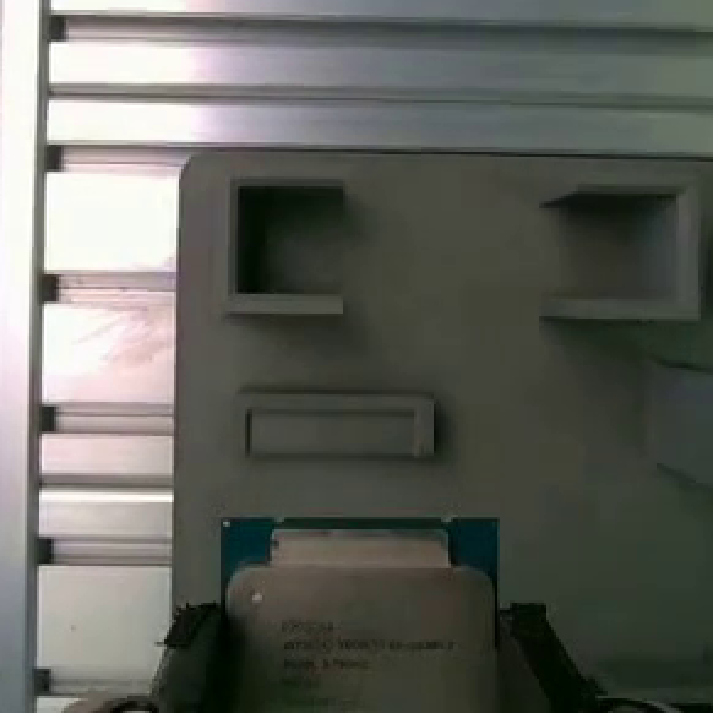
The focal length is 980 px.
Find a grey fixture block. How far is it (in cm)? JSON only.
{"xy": [300, 425], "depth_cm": 27.8}
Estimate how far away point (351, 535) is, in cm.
16.5
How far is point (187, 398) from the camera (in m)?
0.289
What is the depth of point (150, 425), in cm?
29.7
